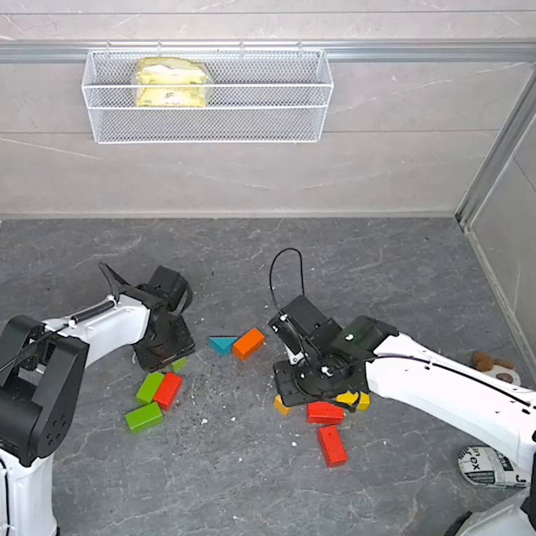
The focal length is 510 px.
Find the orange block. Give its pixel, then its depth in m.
(250, 343), 0.981 m
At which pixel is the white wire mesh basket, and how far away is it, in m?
(249, 101), 0.901 m
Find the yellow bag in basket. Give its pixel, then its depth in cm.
(163, 82), 89.2 cm
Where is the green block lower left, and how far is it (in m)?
(138, 420), 0.888 m
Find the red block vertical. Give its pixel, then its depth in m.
(333, 449), 0.868 m
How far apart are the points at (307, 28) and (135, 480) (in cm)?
84.2
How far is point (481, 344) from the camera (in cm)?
101.5
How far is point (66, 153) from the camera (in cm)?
112.7
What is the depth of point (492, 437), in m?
0.489
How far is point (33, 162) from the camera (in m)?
1.151
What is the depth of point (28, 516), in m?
0.595
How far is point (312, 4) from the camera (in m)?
0.884
